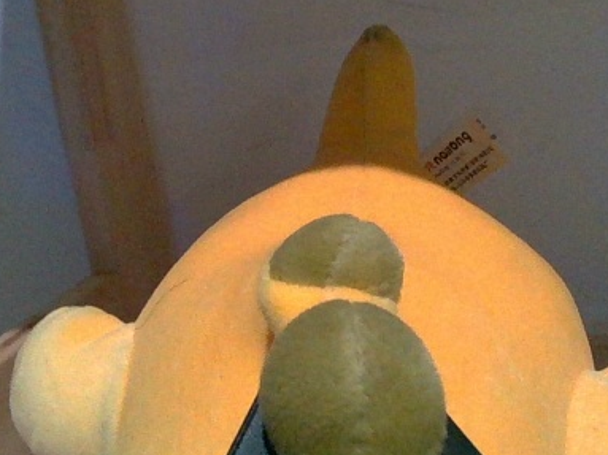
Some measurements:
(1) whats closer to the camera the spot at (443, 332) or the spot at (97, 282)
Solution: the spot at (443, 332)
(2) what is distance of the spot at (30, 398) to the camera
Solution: 16.6 centimeters
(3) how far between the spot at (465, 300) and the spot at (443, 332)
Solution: 1.3 centimeters
